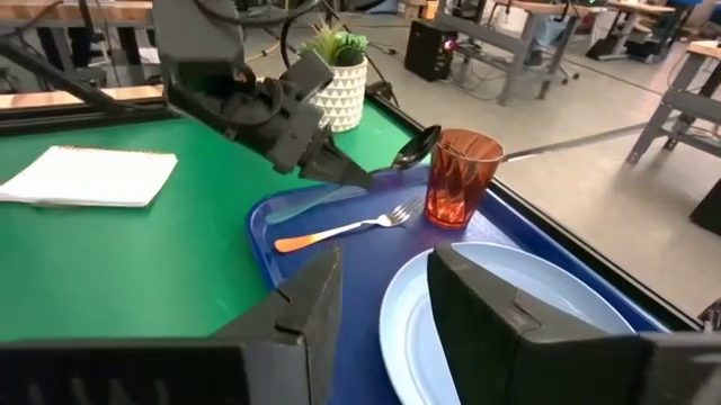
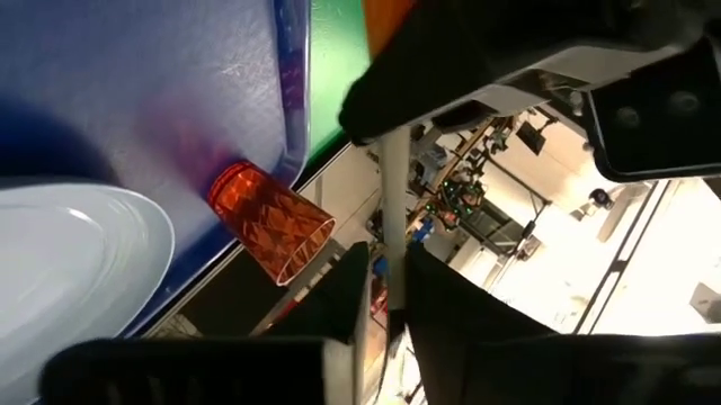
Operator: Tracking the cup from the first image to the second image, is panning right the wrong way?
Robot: yes
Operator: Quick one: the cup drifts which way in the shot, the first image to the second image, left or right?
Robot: left
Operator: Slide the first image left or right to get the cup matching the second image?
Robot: left
